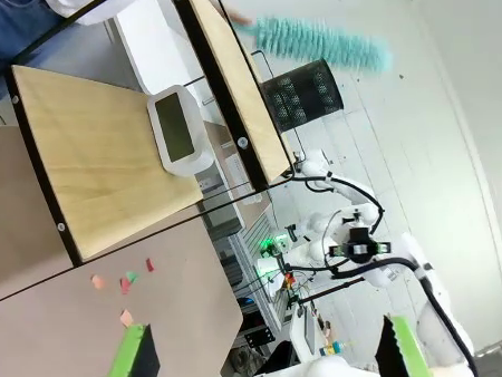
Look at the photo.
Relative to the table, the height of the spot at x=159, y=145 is 16.6 cm.
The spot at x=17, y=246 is 0.0 cm above the table.
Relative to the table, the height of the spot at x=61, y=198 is 16.1 cm.
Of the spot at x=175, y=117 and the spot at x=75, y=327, the spot at x=75, y=327 is lower.
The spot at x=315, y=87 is 41.0 cm above the table.
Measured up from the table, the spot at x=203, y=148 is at 22.9 cm.
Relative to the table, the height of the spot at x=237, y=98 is 34.1 cm.
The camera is 38.4 cm above the table.
